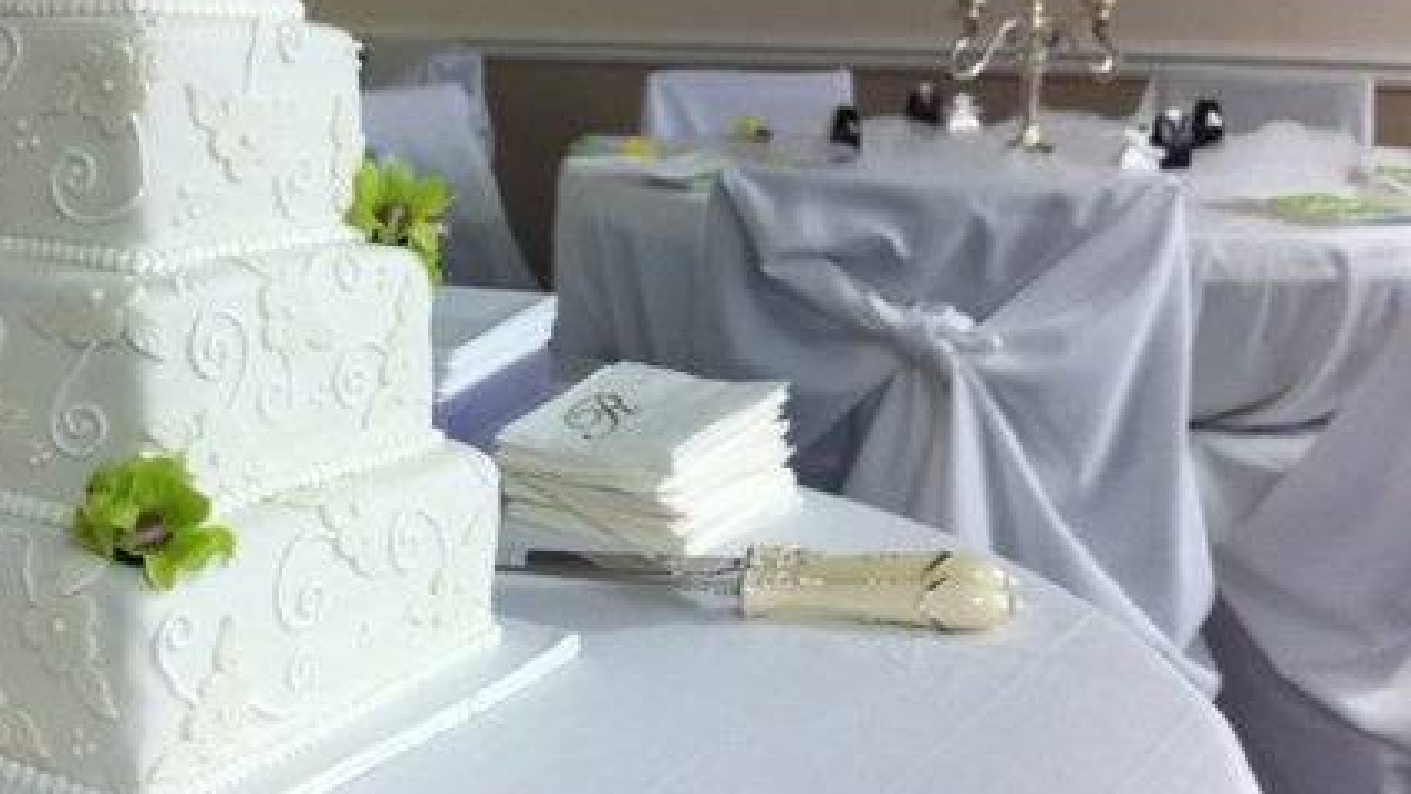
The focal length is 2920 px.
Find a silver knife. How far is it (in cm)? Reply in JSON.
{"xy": [815, 586], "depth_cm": 135.4}
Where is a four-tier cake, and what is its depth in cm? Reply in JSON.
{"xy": [117, 343], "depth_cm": 121.0}
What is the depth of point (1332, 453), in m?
1.954
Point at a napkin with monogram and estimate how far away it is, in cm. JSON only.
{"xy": [652, 460], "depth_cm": 141.3}
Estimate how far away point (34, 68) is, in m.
1.244
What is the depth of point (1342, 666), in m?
1.956
